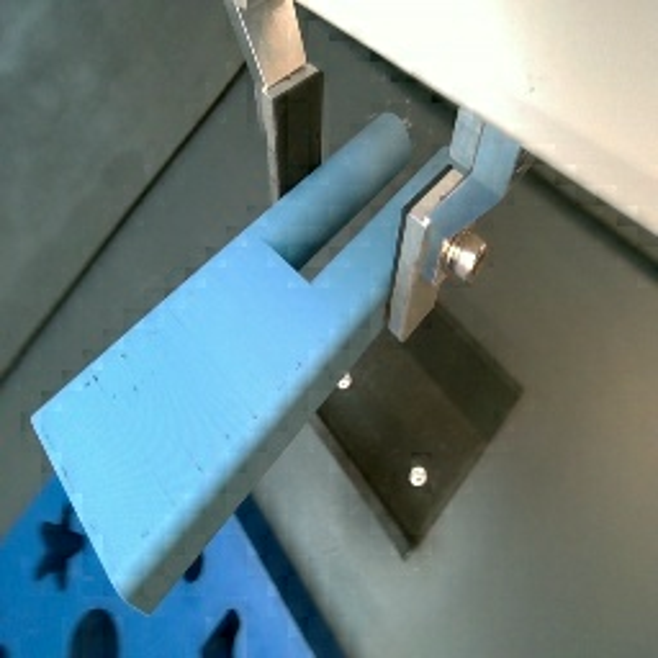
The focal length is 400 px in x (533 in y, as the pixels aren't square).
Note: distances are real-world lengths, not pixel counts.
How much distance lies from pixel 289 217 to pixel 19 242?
1.244 ft

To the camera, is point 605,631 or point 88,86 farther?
point 88,86

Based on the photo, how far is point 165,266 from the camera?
0.399m

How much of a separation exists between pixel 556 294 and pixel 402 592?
19.5cm

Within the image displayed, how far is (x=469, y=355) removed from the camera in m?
0.268

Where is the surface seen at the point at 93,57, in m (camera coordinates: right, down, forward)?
(-0.220, -0.198, 0.384)

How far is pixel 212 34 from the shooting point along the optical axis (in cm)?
41.3

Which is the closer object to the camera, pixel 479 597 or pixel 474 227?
pixel 479 597

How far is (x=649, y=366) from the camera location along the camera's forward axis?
267mm

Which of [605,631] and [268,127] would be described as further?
[605,631]

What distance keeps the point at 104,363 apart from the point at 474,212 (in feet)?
0.359

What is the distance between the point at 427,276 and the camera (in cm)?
12.0

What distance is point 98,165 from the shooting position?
404mm

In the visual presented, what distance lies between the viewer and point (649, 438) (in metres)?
0.257

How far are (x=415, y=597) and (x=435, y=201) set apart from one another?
228 mm

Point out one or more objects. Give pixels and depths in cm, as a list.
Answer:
- board (91,589): 28.0 cm

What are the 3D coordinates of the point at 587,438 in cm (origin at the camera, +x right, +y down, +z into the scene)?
(17.8, 5.3, 26.6)

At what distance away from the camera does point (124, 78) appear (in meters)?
0.396
